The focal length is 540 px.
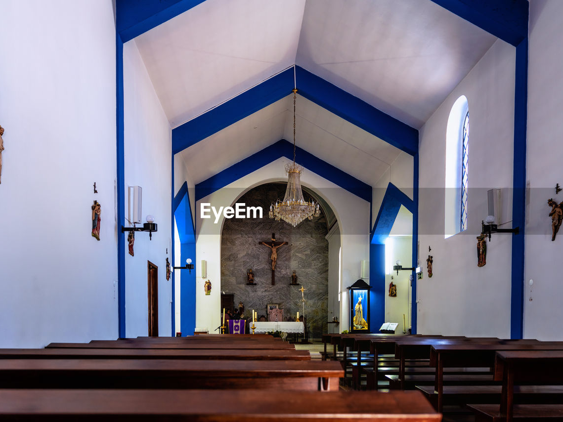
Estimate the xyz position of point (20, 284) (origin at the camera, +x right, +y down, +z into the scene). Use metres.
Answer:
(-1.48, 0.42, 3.05)

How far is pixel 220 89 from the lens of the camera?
8.83 m

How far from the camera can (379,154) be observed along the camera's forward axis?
11.4 metres

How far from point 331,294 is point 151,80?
11165 millimetres

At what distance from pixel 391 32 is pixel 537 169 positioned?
9.77 feet

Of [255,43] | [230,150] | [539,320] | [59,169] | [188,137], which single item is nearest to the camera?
[59,169]

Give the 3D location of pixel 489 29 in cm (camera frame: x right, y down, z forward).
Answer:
(227, -198, 587)

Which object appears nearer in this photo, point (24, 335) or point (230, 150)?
point (24, 335)

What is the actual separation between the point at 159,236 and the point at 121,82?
3.49 meters

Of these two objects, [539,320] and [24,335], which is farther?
[539,320]

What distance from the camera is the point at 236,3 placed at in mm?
6632

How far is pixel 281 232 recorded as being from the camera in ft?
58.9

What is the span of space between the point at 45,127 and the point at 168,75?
439 centimetres

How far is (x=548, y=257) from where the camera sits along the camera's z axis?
492 centimetres

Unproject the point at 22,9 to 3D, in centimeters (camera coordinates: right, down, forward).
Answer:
(-149, -117, 310)

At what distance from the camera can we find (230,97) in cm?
935

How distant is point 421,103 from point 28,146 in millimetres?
6792

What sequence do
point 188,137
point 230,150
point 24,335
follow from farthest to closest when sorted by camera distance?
point 230,150, point 188,137, point 24,335

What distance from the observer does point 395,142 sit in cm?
972

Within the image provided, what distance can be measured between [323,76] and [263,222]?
8.95 m

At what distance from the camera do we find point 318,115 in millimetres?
11057

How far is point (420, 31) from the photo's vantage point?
6.90 metres
